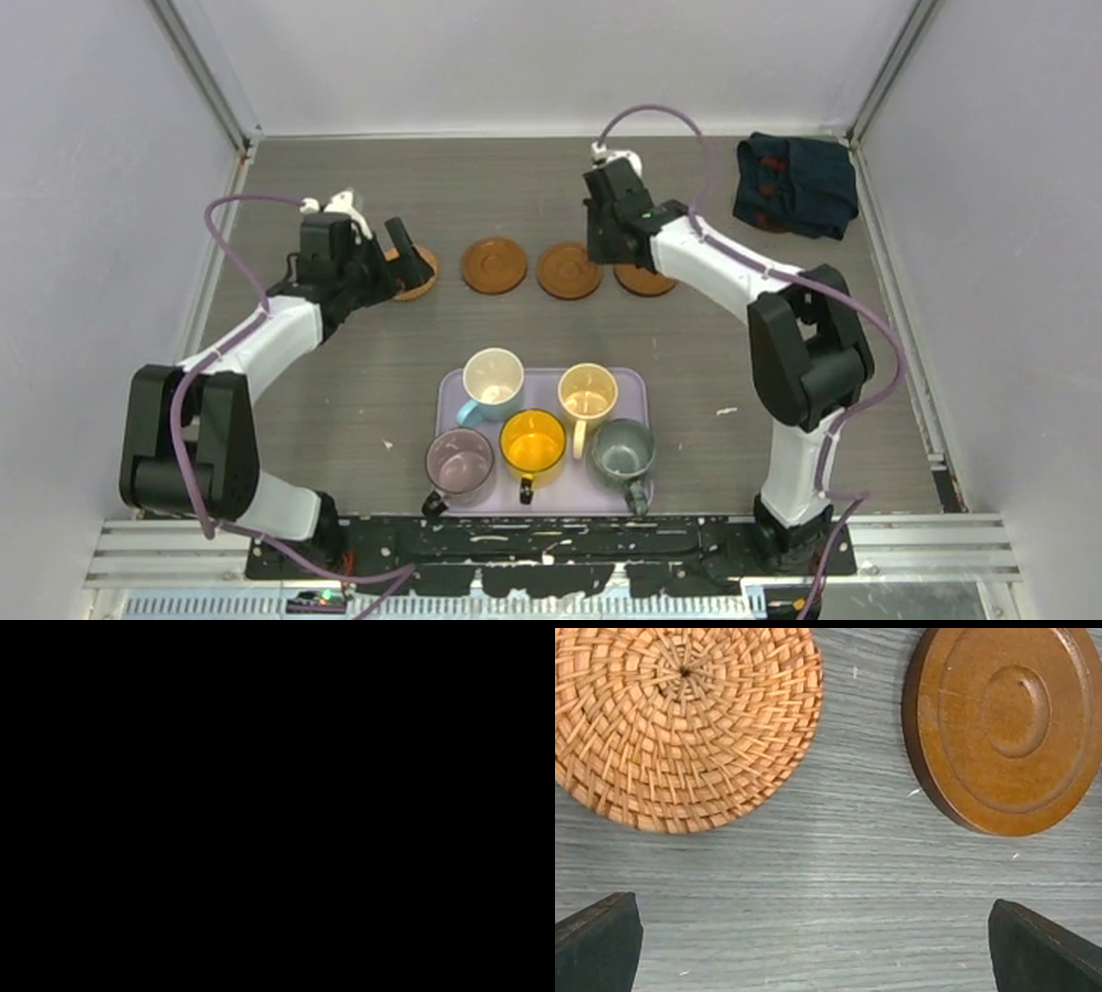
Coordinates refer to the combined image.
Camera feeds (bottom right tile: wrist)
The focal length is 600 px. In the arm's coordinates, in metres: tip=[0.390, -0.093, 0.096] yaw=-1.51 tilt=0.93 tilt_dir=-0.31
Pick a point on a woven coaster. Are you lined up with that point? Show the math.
Woven coaster: at (662, 672)
Where the gripper would land if lowered straight down: (722, 878)
Error right in the image ≈ -0.025 m
Error up in the image ≈ 0.070 m
Image right, in the arm's axes = (cos(yaw), sin(yaw)) = (cos(-1.51), sin(-1.51)) = (0.061, -0.998)
Image up, in the arm's axes = (-sin(yaw), cos(yaw)) = (0.998, 0.061)
Move = error right * image right + error up * image up = -0.025 * (0.061, -0.998) + 0.070 * (0.998, 0.061) = (0.068, 0.029) m
Goal = tip + move = (0.390, -0.093) + (0.068, 0.029) = (0.458, -0.064) m
Distance to move = sqrt(0.068^2 + 0.029^2) = 0.074 m
Lined up (within 0.02 m)? 0.074 >= 0.02, so no
